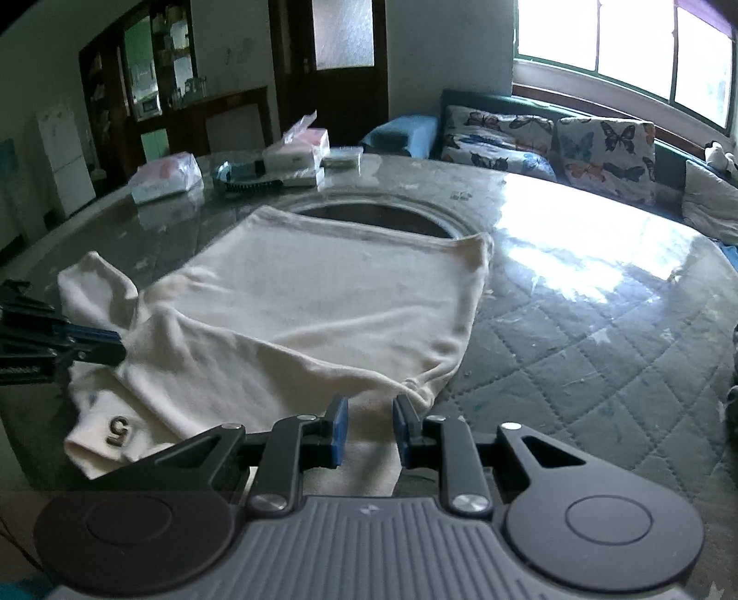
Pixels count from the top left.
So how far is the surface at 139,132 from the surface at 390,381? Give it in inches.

It comes to 122.0 inches.

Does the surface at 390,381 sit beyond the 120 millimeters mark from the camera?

Yes

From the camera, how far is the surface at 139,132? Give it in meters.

2.032 meters.

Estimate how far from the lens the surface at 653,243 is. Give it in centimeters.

Its depth is about 35.6 centimeters.

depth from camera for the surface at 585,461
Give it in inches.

About 2.5 inches from the camera.

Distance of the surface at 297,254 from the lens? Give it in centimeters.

About 33.5 centimeters.

